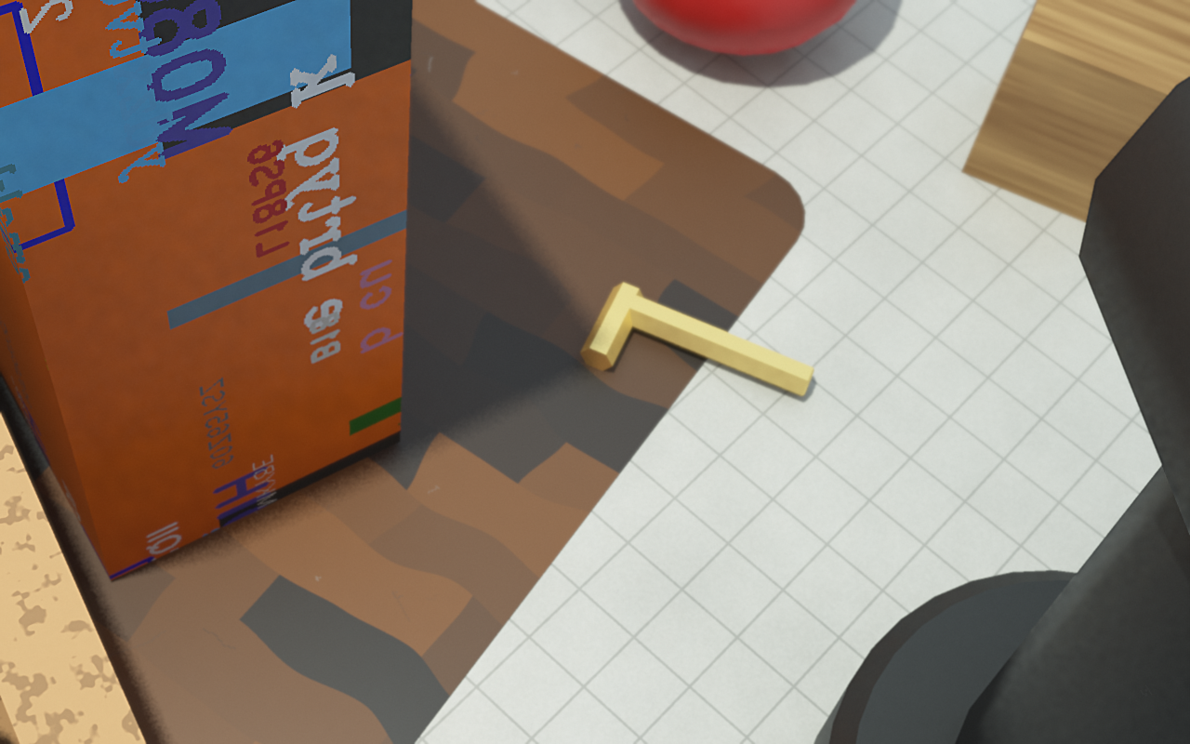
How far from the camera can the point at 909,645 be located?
0.31 meters

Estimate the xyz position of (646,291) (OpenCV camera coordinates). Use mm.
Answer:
(12, -18, 392)

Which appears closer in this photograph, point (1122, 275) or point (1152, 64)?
point (1122, 275)

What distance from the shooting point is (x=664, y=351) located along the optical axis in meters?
0.38

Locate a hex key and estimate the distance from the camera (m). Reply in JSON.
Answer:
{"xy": [688, 337], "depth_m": 0.380}

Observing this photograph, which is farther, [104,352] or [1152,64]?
[1152,64]

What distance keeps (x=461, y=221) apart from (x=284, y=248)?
114mm

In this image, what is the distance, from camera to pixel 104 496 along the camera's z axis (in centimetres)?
31.4

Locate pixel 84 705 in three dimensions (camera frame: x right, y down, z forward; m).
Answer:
(-0.060, 0.039, 0.204)

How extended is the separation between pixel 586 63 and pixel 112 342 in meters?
0.18

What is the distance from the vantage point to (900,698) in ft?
1.01

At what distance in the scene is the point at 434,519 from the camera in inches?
14.00

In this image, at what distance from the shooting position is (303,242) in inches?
11.28

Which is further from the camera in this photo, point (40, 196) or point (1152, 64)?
point (1152, 64)

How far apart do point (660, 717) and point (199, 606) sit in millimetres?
93

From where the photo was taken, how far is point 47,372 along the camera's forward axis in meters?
0.28

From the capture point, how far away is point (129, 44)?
0.23m

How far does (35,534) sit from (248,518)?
137mm
